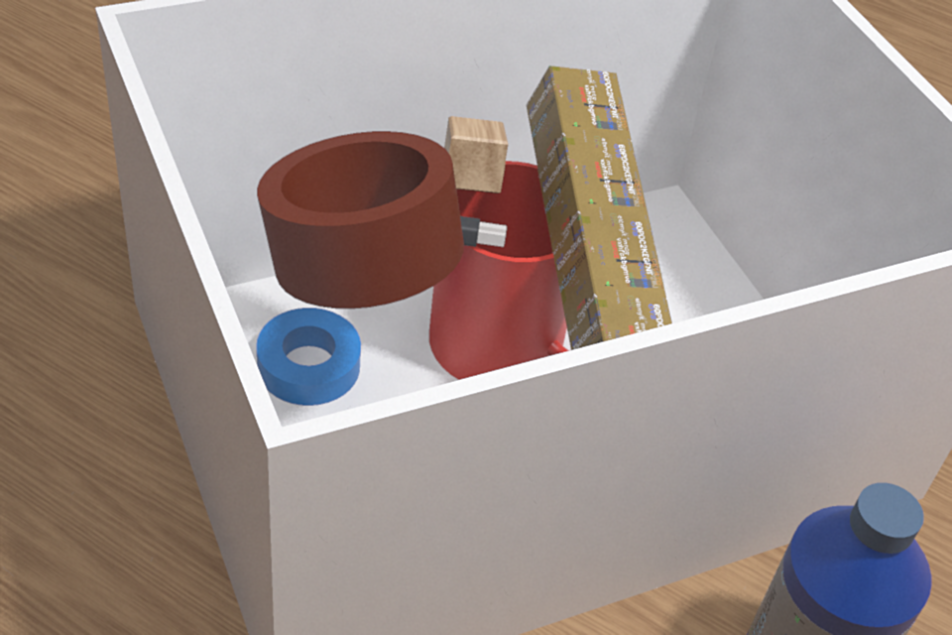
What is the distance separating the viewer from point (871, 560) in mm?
614

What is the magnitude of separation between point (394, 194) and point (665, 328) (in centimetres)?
21.3

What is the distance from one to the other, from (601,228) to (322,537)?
242 mm

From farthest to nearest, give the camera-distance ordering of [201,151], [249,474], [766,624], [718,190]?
1. [718,190]
2. [201,151]
3. [766,624]
4. [249,474]

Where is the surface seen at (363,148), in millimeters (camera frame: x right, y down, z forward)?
(-60, -90, 719)

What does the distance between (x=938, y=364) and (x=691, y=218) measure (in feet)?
0.961

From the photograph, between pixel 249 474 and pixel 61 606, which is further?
pixel 61 606

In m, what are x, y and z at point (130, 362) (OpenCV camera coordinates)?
(-0.210, 0.027, 0.820)

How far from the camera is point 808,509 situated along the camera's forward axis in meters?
0.751

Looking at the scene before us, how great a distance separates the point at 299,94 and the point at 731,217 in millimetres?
315

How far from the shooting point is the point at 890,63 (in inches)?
28.71

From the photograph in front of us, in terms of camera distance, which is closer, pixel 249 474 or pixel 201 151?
pixel 249 474

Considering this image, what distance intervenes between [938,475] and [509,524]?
1.069ft

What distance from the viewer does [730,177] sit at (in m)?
0.907

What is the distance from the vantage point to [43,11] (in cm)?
105.2

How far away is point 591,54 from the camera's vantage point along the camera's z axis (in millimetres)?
847

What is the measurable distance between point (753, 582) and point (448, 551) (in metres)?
0.215

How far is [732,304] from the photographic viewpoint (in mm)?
897

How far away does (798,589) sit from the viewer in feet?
2.086

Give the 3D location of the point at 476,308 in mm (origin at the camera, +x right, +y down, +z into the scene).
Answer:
(0, -5, 779)

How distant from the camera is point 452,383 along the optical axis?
544 mm

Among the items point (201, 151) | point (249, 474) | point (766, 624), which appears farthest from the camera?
point (201, 151)

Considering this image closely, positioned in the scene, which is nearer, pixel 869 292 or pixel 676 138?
pixel 869 292
